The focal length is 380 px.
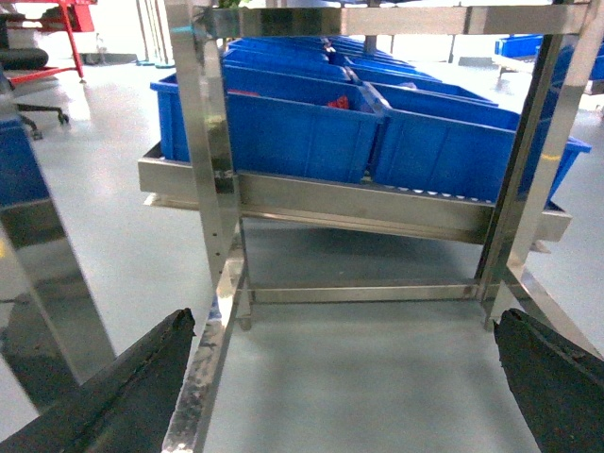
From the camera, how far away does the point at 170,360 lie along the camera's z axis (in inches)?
3.45

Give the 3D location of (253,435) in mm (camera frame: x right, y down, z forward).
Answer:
(-99, 356, 663)

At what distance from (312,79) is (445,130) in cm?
42.5

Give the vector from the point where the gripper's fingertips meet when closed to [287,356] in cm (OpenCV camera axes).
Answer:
(-5.7, 24.1, 71.6)

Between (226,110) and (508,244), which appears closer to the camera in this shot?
(226,110)

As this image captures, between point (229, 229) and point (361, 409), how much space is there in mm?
425

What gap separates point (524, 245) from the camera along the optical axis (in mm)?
754

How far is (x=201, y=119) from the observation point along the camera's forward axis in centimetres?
66.8

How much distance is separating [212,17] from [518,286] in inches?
28.16

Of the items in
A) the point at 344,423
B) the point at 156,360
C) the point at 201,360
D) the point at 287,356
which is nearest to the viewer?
the point at 156,360

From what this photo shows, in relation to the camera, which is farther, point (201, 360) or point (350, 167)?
point (350, 167)

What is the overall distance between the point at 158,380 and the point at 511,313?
3.38 inches

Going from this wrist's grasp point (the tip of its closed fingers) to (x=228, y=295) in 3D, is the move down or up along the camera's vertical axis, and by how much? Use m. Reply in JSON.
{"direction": "down", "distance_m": 0.087}

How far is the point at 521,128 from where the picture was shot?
72.2 centimetres

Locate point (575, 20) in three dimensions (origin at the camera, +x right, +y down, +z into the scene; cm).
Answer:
(38.9, -31.4, 55.2)

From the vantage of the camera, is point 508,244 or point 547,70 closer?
point 547,70

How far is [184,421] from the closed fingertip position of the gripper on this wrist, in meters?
0.45

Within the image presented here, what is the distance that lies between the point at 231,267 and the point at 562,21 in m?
0.67

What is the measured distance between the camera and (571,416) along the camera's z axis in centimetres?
7.4

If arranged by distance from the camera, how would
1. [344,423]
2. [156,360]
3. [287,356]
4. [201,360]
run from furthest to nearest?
[287,356] → [344,423] → [201,360] → [156,360]

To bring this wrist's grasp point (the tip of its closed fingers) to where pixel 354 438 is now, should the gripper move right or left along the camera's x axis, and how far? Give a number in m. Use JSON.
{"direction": "right", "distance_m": 0.070}

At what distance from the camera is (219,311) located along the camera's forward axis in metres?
0.64

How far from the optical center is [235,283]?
707 millimetres

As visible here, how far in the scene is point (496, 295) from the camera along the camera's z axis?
82.6cm

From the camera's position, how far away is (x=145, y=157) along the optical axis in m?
0.80

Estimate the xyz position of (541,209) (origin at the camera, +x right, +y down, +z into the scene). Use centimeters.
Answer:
(44.3, -4.9, 71.8)

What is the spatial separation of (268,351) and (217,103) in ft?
1.71
